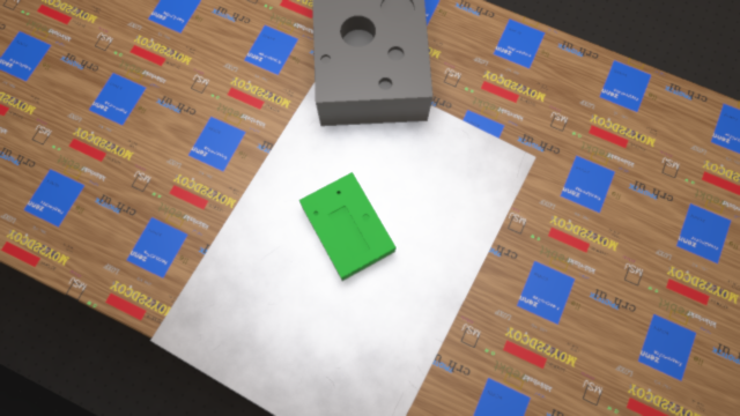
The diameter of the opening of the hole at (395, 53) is 0.020m.
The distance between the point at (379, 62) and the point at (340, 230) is 0.207m.
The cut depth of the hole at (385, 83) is 0.010m.
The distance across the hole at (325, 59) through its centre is 0.013m.
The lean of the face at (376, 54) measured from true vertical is 90 degrees.
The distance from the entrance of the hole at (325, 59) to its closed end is 0.005m.
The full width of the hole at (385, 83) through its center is 0.017m.
